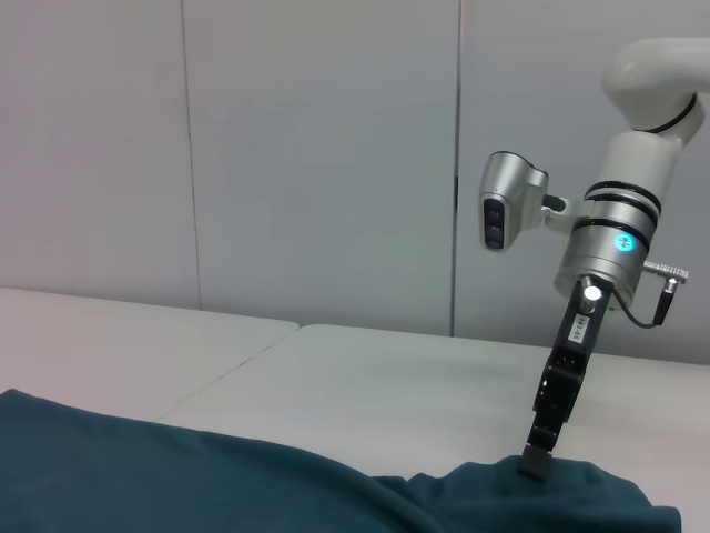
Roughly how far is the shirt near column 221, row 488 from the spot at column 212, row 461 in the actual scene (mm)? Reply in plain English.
The real-world distance between the shirt near column 221, row 488 and the spot at column 212, row 461 is approximately 37 millimeters.

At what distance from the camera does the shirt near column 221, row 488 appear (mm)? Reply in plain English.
The depth at the shirt near column 221, row 488 is 476 millimeters.

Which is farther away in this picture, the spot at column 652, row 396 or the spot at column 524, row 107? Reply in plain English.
Of the spot at column 652, row 396 and the spot at column 524, row 107, the one farther from the camera is the spot at column 524, row 107.

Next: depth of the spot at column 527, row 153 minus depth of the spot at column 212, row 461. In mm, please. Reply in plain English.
Compared with the spot at column 212, row 461, the spot at column 527, row 153 is farther from the lens by 257 millimeters.

